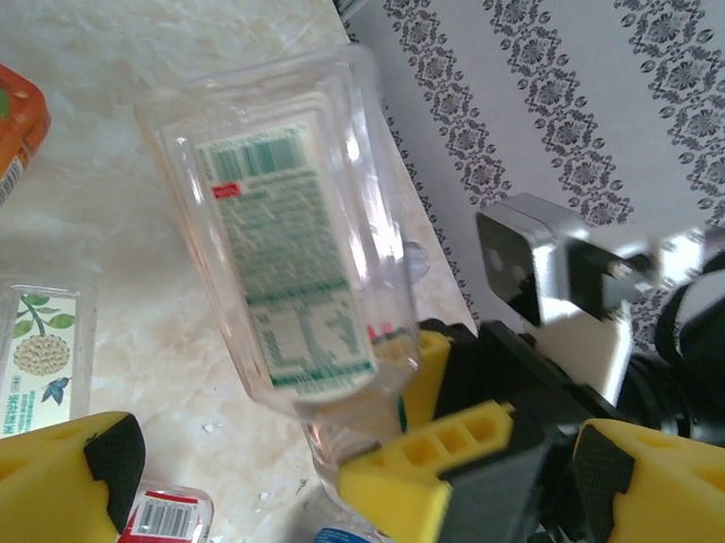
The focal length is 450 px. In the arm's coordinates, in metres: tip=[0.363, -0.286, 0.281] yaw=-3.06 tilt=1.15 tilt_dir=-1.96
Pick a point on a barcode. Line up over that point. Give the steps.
Barcode: pixel (164, 519)
Where the gripper would land: (33, 480)
Gap right in the picture ≈ 0.054 m
Gap up in the picture ≈ -0.019 m
Picture right, in the arm's axes = (cos(yaw), sin(yaw)) = (cos(-3.06), sin(-3.06)) = (-0.997, -0.082)
Picture up, in the arm's axes = (-sin(yaw), cos(yaw)) = (0.082, -0.997)
Move = gap right × picture right + gap up × picture up = 0.054 × (-0.997, -0.082) + (-0.019) × (0.082, -0.997) = (-0.055, 0.015) m
Target = tip + move = (0.363, -0.286) + (-0.055, 0.015) = (0.308, -0.271) m
Distance to move = √((-0.055)² + 0.015²) = 0.057 m
Lined up already (within 0.02 m)? 0.057 ≥ 0.02, so no
